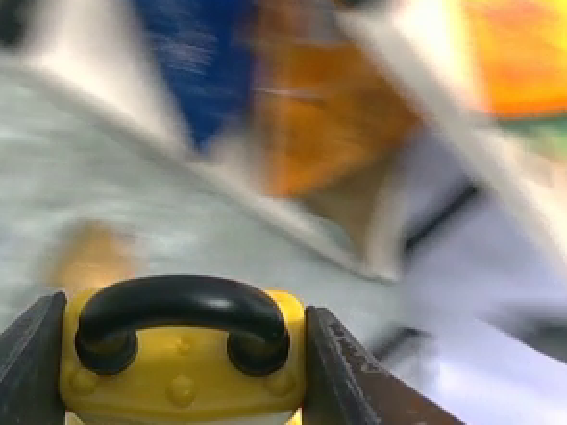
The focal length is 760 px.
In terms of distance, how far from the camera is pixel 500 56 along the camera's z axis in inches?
12.91

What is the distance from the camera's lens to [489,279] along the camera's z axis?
2.900 feet

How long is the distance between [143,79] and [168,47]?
0.03 meters

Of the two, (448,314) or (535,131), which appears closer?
(535,131)

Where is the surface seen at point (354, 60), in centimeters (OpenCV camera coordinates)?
(5.2, -11.2, 56.6)

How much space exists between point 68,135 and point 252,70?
5.25 inches

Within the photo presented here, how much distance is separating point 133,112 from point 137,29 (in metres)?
0.05

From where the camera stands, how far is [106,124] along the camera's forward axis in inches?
18.34

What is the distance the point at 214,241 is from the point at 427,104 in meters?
0.27

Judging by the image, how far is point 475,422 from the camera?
3.042 feet

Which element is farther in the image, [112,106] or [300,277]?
[300,277]

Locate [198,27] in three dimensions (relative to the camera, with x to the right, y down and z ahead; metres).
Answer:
(-0.052, -0.111, 0.455)

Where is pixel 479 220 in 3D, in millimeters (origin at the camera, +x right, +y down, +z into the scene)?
(221, 9, 876)

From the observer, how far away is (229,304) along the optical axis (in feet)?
0.39

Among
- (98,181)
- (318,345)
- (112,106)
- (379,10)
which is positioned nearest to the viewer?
(318,345)

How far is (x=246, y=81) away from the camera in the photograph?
0.50 metres

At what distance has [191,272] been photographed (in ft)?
1.79

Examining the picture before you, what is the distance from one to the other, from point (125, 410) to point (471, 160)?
0.30 meters

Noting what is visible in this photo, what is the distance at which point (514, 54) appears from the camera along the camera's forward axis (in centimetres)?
32.5

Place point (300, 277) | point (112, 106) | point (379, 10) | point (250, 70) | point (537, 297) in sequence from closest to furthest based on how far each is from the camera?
point (379, 10), point (112, 106), point (250, 70), point (300, 277), point (537, 297)

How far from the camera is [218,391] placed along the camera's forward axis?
0.13 m

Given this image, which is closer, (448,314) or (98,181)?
(98,181)

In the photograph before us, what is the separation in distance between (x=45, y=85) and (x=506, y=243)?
0.60 metres
